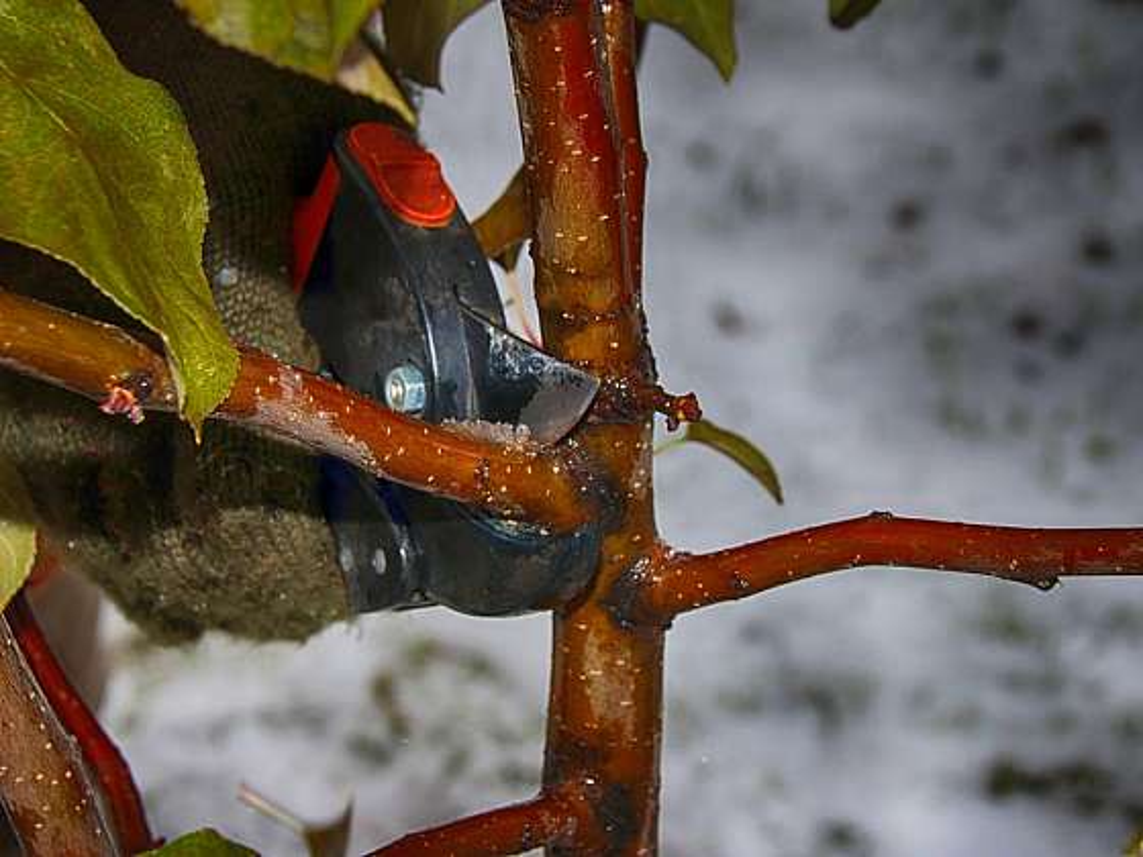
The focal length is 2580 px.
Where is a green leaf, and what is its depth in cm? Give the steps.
Location: (733, 454)
Endpoints: (686, 425), (780, 482)
Size in pixels = √((780 − 686)² + (482 − 425)²) = 110 px
True size ≈ 2.4 cm
Distance = focal length × true size / size in pixels = 2580 × 2.4 / 110 = 56.3 cm
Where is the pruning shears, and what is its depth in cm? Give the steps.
Location: (429, 372)
Endpoints: (360, 127), (486, 613)
Size in pixels = √((486 − 360)² + (613 − 127)²) = 502 px
True size ≈ 9.3 cm
Distance = focal length × true size / size in pixels = 2580 × 9.3 / 502 = 47.8 cm
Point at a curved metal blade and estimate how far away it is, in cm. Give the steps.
Location: (529, 382)
Endpoints: (464, 313), (574, 423)
Size in pixels = √((574 − 464)² + (423 − 313)²) = 156 px
True size ≈ 2.7 cm
Distance = focal length × true size / size in pixels = 2580 × 2.7 / 156 = 44.7 cm
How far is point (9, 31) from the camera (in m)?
0.375
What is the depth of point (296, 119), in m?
0.540
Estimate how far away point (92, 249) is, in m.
0.349
